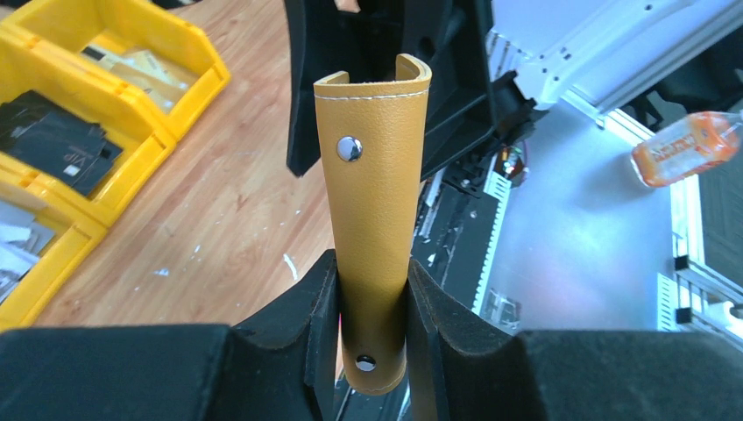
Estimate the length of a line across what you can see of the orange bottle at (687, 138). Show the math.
Physical size ~ 10.3 cm
Endpoints: (680, 120), (701, 171)
Apparent size = sqrt((701 - 680)**2 + (171 - 120)**2) = 55 px
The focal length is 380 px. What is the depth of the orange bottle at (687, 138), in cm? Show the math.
Depth = focal length * physical size / apparent size = 380 * 10.3 / 55 = 71.2 cm
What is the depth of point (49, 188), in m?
0.327
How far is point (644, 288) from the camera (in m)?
0.666
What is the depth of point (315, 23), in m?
0.184
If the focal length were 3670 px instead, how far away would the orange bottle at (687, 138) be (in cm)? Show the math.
Depth = focal length * physical size / apparent size = 3670 * 10.3 / 55 = 687.3 cm
